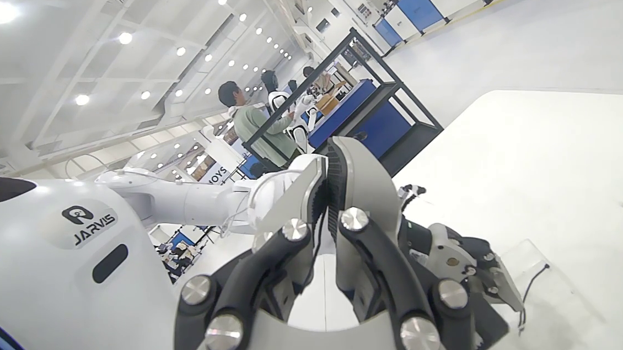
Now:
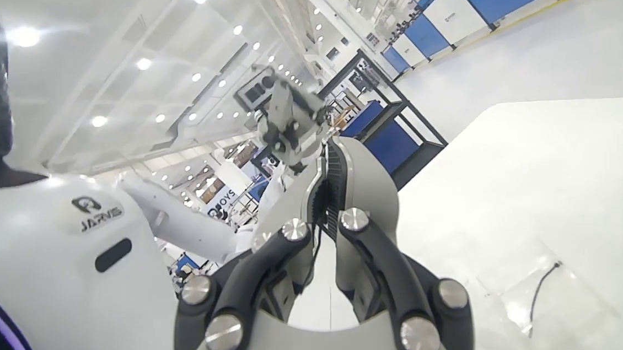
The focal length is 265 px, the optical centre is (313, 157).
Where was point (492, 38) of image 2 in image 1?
[487, 12]
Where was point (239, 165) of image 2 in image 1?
[229, 141]
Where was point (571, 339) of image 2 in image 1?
[557, 341]
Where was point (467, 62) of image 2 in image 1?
[461, 37]
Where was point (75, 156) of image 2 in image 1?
[60, 137]
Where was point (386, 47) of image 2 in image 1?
[378, 19]
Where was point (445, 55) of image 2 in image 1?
[438, 29]
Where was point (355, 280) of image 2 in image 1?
on the gripper
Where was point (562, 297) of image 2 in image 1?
[550, 299]
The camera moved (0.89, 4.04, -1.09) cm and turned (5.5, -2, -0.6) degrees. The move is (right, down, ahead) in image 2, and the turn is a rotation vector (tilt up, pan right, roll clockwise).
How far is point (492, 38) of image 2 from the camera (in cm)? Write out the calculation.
In image 1: (487, 12)
Lens distortion: small
Corrected for the turn = (487, 12) rotated by (-5.5, 2, 0.6) degrees = (493, 42)
Parallax in y = 42 - 38 = 4 px, too small to triangulate
Depth ≈ 372.3 cm
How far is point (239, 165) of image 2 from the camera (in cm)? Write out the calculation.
In image 1: (229, 141)
Lens distortion: small
Corrected for the turn = (229, 141) rotated by (-5.5, 2, 0.6) degrees = (239, 166)
Parallax in y = 166 - 165 = 1 px, too small to triangulate
Depth ≈ 615.7 cm
